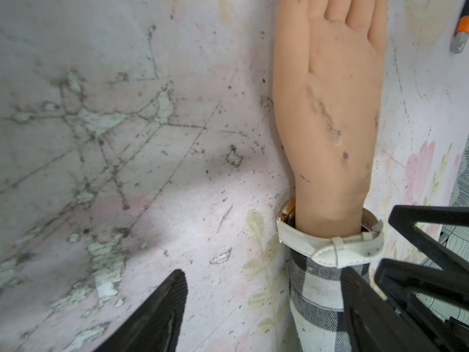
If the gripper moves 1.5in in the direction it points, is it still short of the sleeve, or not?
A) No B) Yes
A
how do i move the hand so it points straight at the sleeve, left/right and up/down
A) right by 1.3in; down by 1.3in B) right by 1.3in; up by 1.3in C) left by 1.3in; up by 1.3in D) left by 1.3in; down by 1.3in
A
